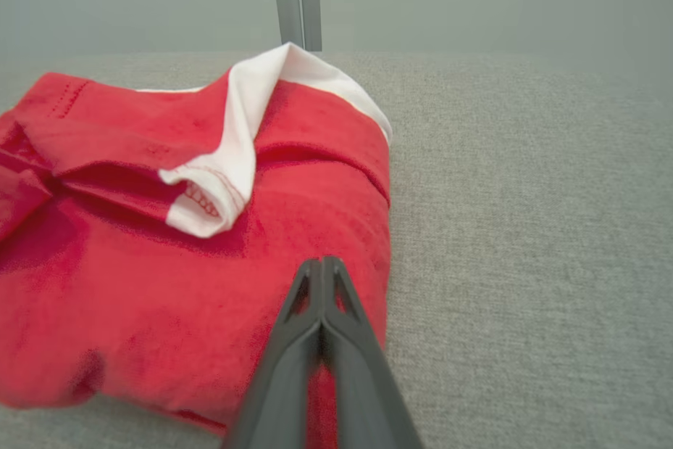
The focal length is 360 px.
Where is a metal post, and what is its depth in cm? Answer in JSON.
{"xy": [297, 12], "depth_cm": 60.4}
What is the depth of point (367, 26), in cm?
60.6
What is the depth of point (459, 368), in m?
0.117
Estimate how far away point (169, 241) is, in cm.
11.1
